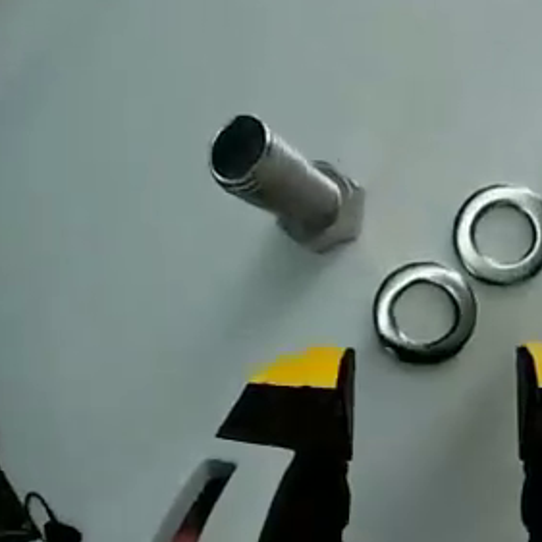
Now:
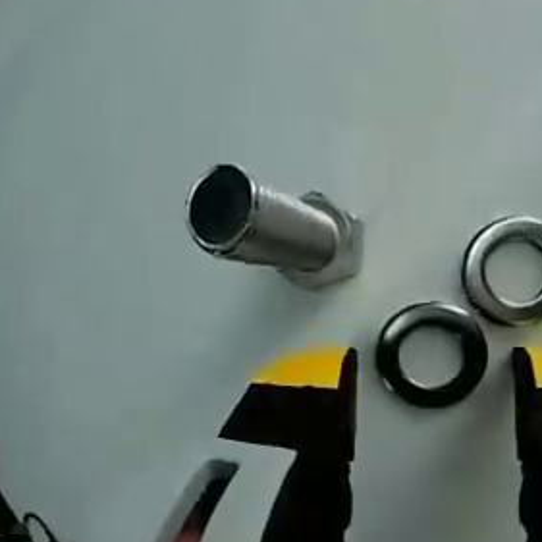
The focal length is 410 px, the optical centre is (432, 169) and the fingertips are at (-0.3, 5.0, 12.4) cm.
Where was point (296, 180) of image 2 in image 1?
[305, 155]
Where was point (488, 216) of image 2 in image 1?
[478, 184]
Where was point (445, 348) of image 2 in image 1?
[437, 305]
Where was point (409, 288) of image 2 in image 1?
[405, 249]
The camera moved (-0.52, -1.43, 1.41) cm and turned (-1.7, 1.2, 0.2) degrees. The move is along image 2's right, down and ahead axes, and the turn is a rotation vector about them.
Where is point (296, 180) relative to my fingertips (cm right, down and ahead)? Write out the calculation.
Match in image 1: (305, 155)
Lens distortion: small
Without the rotation = (305, 155) rotated by (1.7, -1.2, -0.2) degrees = (295, 143)
Disparity in y = 143 - 180 = -37 px
Pixels from centre = 143 - 169 = -26 px
Depth = (focal length × move down - pixels from centre × move ahead) / disparity = (410 × (-1.43) - (-26) × 1.41) / (-37) = (-586.3 - (-36.66)) / (-37) = -549.64 / (-37) = 14.9 cm
Right of the camera ≈ -5.1 cm
Down from the camera ≈ 0.4 cm
Offset = (right, down, depth) - fingertips = (-5.1, 0.4, 14.9) - (-0.3, 5.0, 12.4) = (-4.8, -4.6, 2.5) cm
Between the fingers? no
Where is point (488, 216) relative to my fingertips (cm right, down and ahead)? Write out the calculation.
Match in image 1: (478, 184)
Lens distortion: small
Without the rotation = (478, 184) rotated by (1.7, -1.2, -0.2) degrees = (469, 172)
Disparity in y = 172 - 216 = -44 px
Pixels from centre = 172 - 169 = 3 px
Depth = (focal length × move down - pixels from centre × move ahead) / disparity = (410 × (-1.43) - 3 × 1.41) / (-44) = (-586.3 - 4.23) / (-44) = -590.53 / (-44) = 13.4 cm
Right of the camera = (x - centre x) × depth / focal length = (488 - 432) × 13.4 / 410 = 1.8 cm
Down from the camera = (y - centre y) × depth / focal length = (216 - 169) × 13.4 / 410 = 1.5 cm
Offset = (right, down, depth) - fingertips = (1.8, 1.5, 13.4) - (-0.3, 5.0, 12.4) = (2.1, -3.5, 1.0) cm
Between the fingers? no
